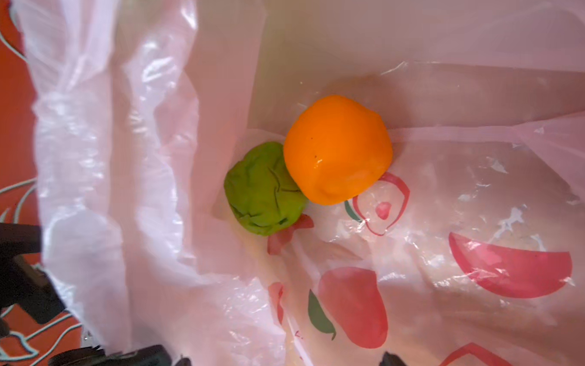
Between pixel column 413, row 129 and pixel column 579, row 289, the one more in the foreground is pixel column 579, row 289.
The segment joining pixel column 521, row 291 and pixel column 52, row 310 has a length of 28.4cm.
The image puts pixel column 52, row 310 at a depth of 17.2cm.
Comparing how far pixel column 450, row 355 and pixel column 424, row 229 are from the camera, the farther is pixel column 424, row 229.
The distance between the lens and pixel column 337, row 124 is 18.2cm.
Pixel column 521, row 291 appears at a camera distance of 16.7cm.
